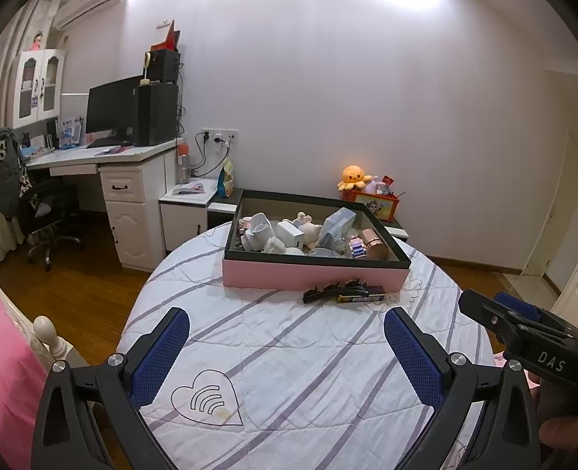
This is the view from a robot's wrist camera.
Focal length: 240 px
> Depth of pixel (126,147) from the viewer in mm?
roughly 1057 mm
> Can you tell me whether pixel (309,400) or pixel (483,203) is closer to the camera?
pixel (309,400)
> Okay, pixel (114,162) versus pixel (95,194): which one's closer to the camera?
pixel (114,162)
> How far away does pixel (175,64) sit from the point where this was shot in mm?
roughly 1017 mm
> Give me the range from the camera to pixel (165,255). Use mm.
roughly 1378 mm
